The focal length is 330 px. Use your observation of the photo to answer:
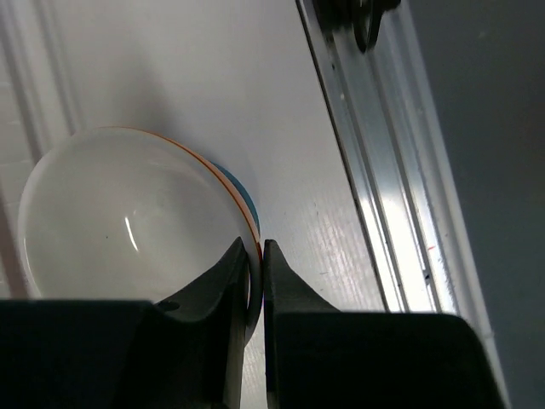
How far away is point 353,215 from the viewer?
29.3 cm

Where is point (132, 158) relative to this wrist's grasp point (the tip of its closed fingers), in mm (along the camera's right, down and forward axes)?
(-54, -39, -5)

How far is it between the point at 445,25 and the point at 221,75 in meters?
0.20

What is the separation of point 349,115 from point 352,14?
0.08 meters

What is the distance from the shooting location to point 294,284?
0.09m

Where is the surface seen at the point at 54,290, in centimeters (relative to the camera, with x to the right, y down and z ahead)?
(-10.2, 3.9, 15.6)

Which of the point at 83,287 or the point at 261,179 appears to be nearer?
the point at 83,287

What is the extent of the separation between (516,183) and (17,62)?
1.434 ft

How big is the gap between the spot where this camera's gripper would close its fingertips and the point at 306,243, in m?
0.15

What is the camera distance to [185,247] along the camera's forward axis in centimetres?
16.4

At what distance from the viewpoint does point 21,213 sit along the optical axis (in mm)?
144

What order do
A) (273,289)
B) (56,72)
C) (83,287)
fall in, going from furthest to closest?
1. (56,72)
2. (83,287)
3. (273,289)

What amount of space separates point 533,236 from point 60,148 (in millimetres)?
373

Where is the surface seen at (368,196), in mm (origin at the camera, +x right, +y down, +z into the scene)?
(85, -9, 292)

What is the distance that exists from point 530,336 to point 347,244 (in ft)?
0.66

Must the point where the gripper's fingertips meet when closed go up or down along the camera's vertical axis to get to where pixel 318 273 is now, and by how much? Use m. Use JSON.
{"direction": "down", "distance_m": 0.042}

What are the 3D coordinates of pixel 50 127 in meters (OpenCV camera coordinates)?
(-0.180, -0.065, 0.268)

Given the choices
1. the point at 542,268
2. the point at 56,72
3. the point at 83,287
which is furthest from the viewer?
the point at 542,268

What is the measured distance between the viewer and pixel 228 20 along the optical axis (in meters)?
0.27

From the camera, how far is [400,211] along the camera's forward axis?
0.29 meters

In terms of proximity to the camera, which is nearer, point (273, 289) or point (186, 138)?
point (273, 289)

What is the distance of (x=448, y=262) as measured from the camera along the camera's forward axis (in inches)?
11.85

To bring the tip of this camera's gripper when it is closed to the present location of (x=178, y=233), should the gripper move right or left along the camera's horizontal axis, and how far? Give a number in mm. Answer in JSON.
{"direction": "left", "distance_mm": 39}

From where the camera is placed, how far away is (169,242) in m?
0.16

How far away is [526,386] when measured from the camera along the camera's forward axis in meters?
0.32

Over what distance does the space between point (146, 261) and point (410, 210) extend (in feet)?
0.74

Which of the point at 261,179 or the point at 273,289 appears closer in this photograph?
the point at 273,289
